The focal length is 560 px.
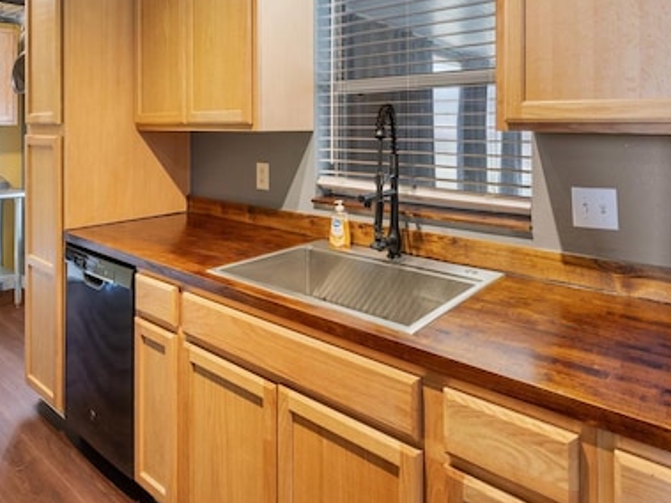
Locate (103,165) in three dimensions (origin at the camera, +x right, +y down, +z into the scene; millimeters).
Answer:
(-992, -373, 2430)

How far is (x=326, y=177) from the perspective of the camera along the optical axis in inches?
88.5

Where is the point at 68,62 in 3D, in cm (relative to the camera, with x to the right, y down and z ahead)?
(-106, -75, 224)

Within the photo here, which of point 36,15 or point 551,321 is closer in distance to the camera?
point 551,321

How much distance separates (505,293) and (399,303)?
1.17 feet

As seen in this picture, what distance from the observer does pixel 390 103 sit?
6.64ft

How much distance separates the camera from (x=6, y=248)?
4.79 m

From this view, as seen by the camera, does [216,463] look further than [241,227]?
No

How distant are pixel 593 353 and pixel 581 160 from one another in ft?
2.07

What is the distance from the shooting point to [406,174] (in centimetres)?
201

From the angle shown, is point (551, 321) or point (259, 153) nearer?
point (551, 321)

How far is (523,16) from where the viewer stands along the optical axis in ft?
4.03

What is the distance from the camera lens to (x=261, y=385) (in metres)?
1.46

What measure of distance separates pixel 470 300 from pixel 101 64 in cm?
186

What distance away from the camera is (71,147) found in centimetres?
231

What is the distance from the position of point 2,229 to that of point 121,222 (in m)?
2.76

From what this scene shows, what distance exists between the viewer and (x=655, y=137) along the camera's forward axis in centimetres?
135

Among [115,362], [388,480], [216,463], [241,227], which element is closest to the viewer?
[388,480]

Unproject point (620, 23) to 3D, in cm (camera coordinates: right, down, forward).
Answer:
(58, -47, 110)

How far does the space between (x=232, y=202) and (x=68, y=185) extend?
26.8 inches

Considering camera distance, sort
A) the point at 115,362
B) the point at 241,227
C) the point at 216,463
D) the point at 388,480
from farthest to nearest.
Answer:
the point at 241,227, the point at 115,362, the point at 216,463, the point at 388,480

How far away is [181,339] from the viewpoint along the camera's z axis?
1736 millimetres

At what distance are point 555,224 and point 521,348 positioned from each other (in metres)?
0.60
